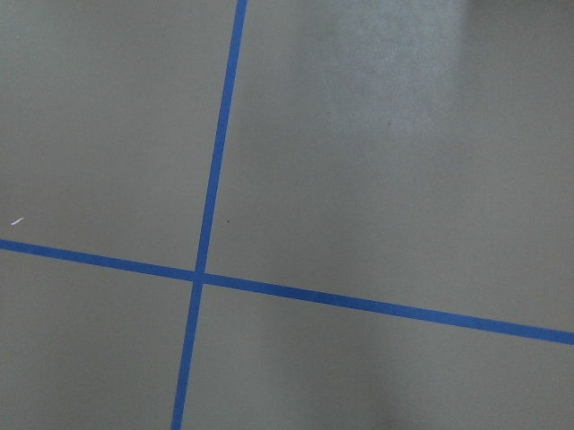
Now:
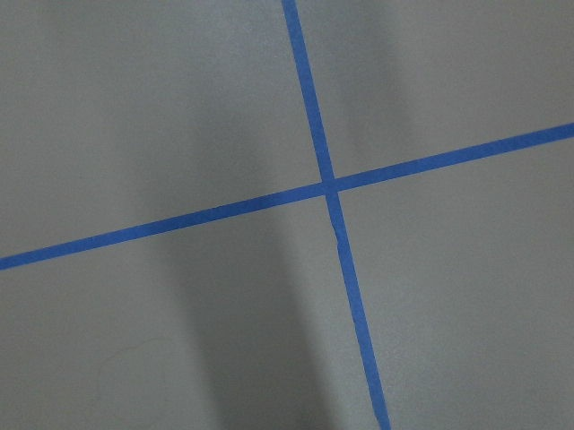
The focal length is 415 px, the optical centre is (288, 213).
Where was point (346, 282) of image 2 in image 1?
out of view
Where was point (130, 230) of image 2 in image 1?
[452, 316]
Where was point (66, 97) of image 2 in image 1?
[440, 178]
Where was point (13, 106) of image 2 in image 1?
[385, 166]
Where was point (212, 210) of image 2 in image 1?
[540, 329]
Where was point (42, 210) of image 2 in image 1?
[375, 265]
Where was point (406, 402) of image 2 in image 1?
out of view
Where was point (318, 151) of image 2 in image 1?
out of view
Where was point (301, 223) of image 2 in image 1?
out of view
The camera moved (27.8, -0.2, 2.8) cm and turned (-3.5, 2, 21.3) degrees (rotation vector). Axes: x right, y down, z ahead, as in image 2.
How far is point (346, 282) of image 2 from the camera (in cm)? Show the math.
Match in image 1: out of view, so can't triangulate
Depth by eye ≈ 32.3 cm
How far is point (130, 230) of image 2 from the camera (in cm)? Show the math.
Match in image 1: (452, 316)
Lens distortion: small
Corrected for the turn = (452, 316) rotated by (3.5, -2, -21.3) degrees = (455, 227)
Shift in x = 455 − 130 = 325 px
Pixels from centre = 455 − 288 = 167 px
Depth = (focal length × move right − pixels from centre × move ahead) / shift = (415 × 27.8 − 167 × 2.8) / 325 = (11537 − 467.6) / 325 = 11069.4 / 325 = 34.1 cm
